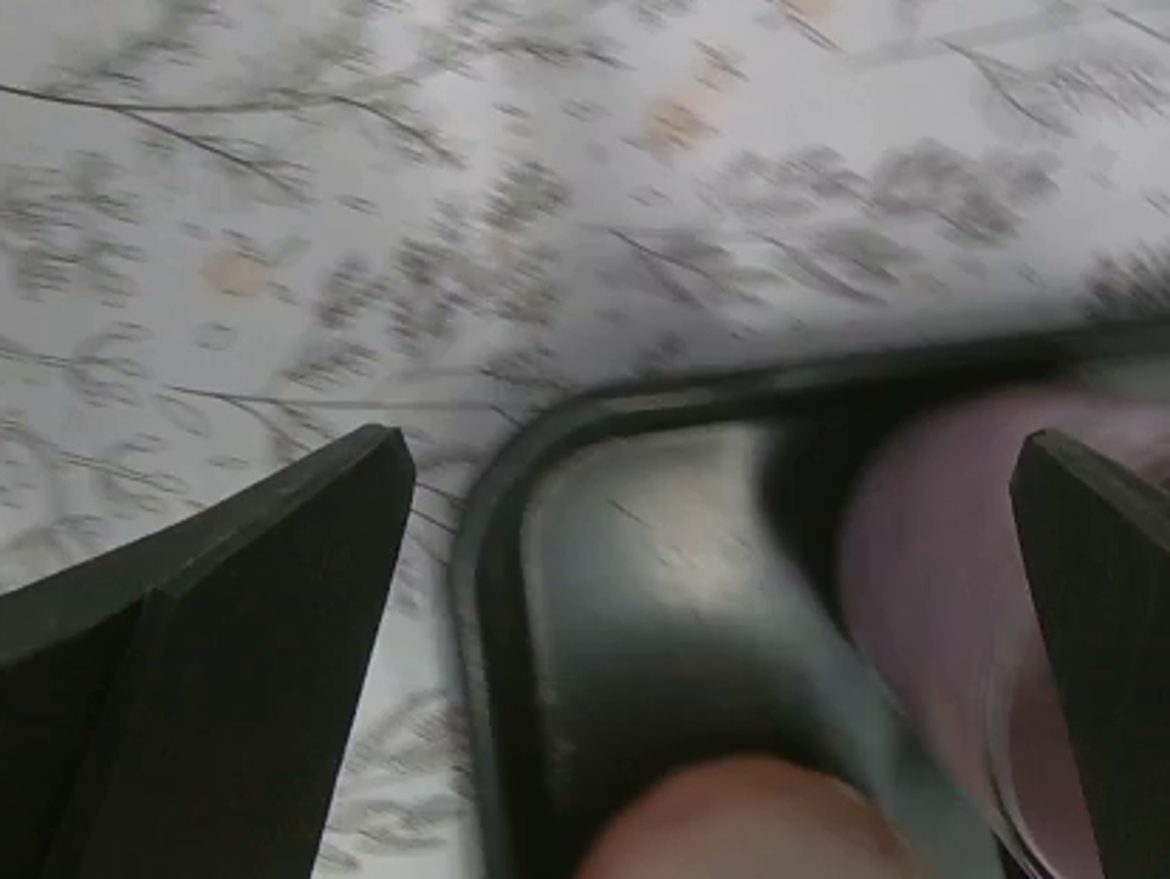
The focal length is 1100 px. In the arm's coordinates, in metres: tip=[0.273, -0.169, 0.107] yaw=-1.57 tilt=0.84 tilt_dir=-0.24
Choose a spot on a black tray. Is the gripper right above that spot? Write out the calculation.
Black tray: pixel (645, 620)
Where the gripper would land: (620, 378)
Error right in the image ≈ 0.009 m
Error up in the image ≈ -0.058 m
Image right, in the arm's axes = (cos(yaw), sin(yaw)) = (cos(-1.57), sin(-1.57)) = (0.001, -1.000)
Image up, in the arm's axes = (-sin(yaw), cos(yaw)) = (1.000, 0.001)
Move = error right × image right + error up × image up = 0.009 × (0.001, -1.000) + (-0.058) × (1.000, 0.001) = (-0.058, -0.009) m
New position = tip + move = (0.273, -0.169) + (-0.058, -0.009) = (0.215, -0.178) m
Length of the move = √((-0.058)² + (-0.009)²) = 0.059 m
Lined up (within 0.02 m)? 0.059 ≥ 0.02, so no
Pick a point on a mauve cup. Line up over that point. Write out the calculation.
Mauve cup: pixel (934, 586)
Where the gripper would land: (620, 378)
Error right in the image ≈ 0.052 m
Error up in the image ≈ -0.035 m
Image right, in the arm's axes = (cos(yaw), sin(yaw)) = (cos(-1.57), sin(-1.57)) = (0.001, -1.000)
Image up, in the arm's axes = (-sin(yaw), cos(yaw)) = (1.000, 0.001)
Move = error right × image right + error up × image up = 0.052 × (0.001, -1.000) + (-0.035) × (1.000, 0.001) = (-0.035, -0.052) m
New position = tip + move = (0.273, -0.169) + (-0.035, -0.052) = (0.238, -0.221) m
Length of the move = √((-0.035)² + (-0.052)²) = 0.063 m
Lined up before the move (within 0.02 m)? 0.063 ≥ 0.02, so no
